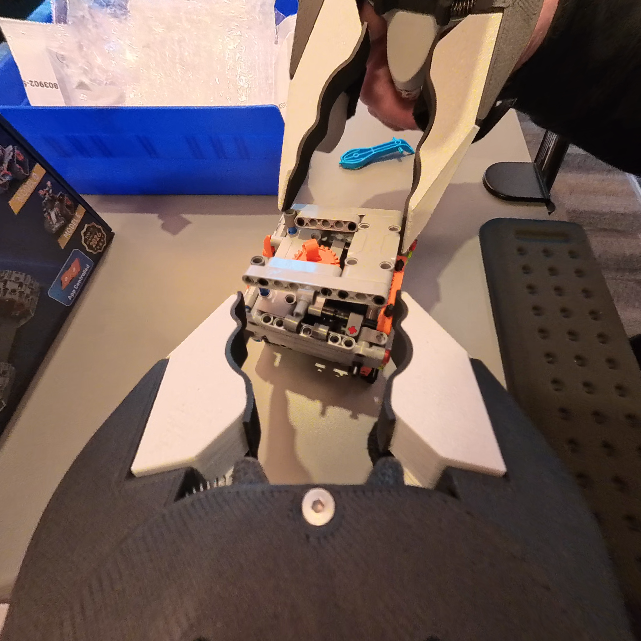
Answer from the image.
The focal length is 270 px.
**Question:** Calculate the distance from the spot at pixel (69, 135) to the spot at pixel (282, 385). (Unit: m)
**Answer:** 0.308 m

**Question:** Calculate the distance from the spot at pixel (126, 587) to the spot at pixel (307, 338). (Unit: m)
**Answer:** 0.117 m

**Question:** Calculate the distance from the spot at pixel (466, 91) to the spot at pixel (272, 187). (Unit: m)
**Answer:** 0.229 m

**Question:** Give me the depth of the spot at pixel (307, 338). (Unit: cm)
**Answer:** 15.1 cm

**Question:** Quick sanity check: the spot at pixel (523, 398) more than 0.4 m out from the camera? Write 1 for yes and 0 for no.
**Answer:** 0

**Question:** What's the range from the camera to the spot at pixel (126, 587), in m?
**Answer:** 0.040 m

